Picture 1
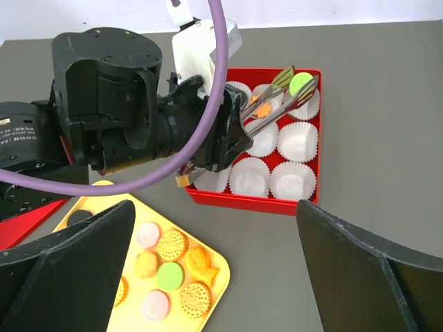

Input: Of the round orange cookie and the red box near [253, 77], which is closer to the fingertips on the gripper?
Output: round orange cookie
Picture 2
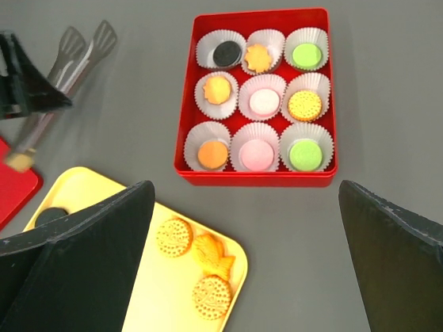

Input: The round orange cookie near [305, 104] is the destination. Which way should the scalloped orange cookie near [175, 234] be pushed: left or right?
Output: right
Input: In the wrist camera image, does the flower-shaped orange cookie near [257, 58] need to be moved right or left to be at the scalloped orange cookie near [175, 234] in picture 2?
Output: left
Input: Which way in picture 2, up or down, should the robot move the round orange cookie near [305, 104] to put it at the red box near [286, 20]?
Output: up
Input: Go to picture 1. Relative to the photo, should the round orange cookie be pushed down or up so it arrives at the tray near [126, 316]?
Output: down
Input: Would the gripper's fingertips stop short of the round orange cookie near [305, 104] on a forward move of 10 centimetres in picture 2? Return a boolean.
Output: true
